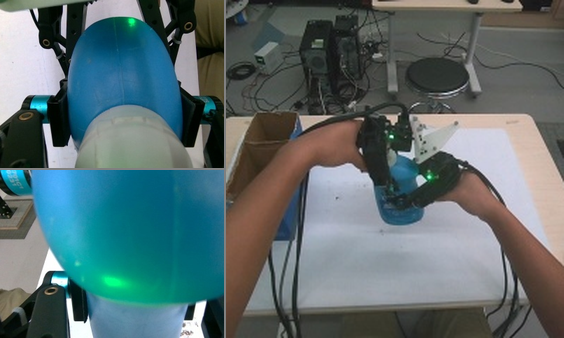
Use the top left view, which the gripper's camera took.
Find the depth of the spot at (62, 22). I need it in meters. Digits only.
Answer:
0.294
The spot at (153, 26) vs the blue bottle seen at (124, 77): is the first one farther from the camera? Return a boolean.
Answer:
True
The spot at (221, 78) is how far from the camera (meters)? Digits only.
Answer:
0.419
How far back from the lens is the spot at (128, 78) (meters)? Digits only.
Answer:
0.063
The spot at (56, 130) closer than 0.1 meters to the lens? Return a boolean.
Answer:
True
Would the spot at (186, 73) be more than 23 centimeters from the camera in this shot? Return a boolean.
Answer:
True
